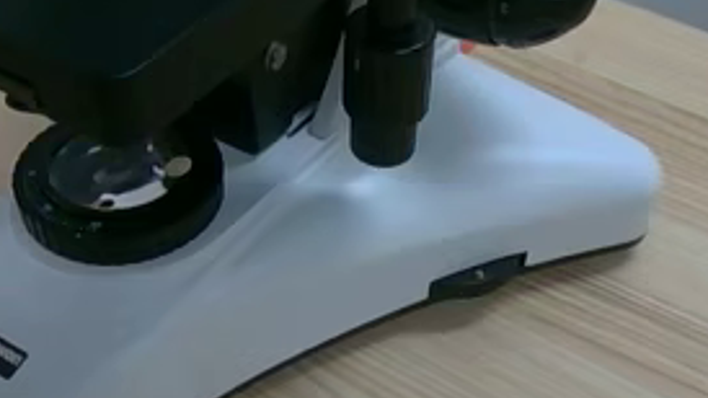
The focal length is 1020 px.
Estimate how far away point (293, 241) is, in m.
0.338
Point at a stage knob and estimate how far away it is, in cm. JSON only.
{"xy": [388, 78], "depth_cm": 29.8}
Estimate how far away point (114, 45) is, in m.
0.198
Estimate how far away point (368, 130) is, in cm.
31.3
